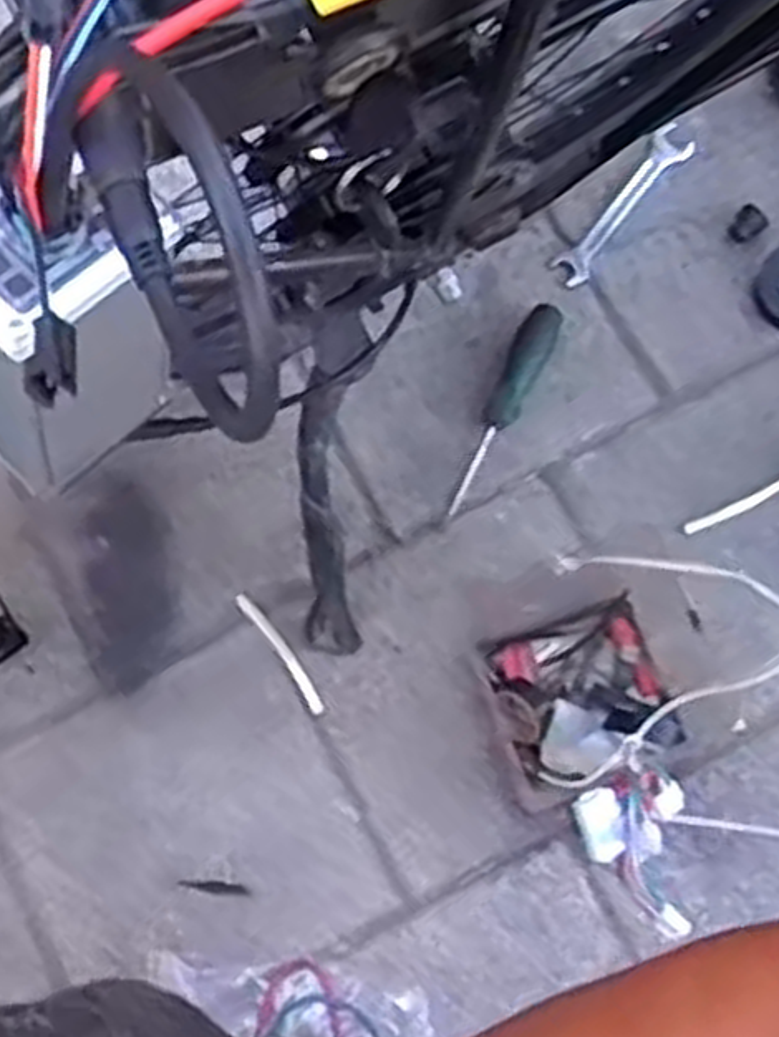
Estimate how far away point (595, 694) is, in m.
0.936
